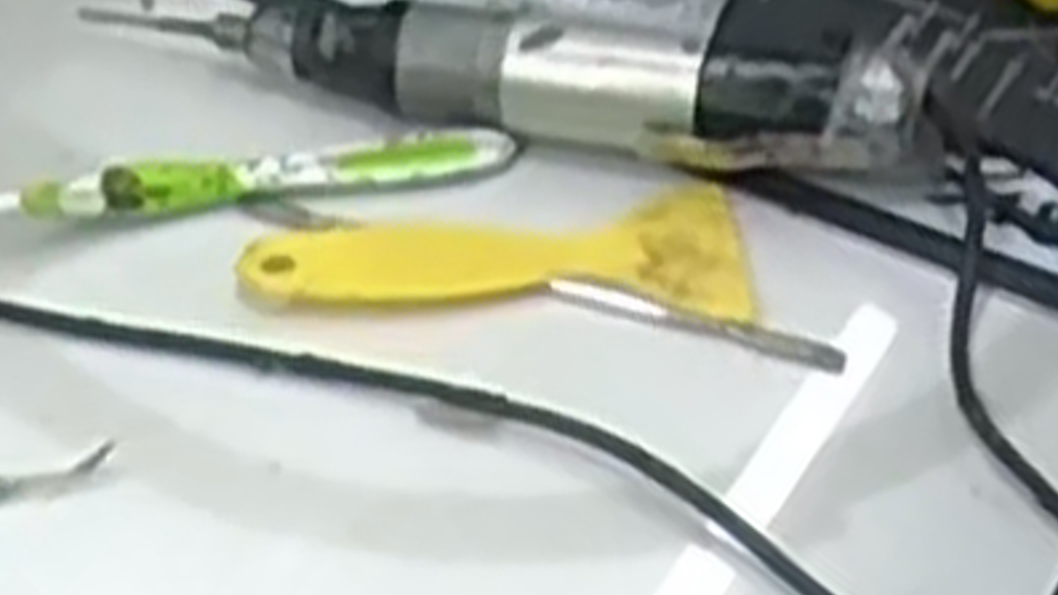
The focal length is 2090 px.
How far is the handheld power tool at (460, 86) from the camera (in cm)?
55.7
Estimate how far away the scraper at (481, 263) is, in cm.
52.4
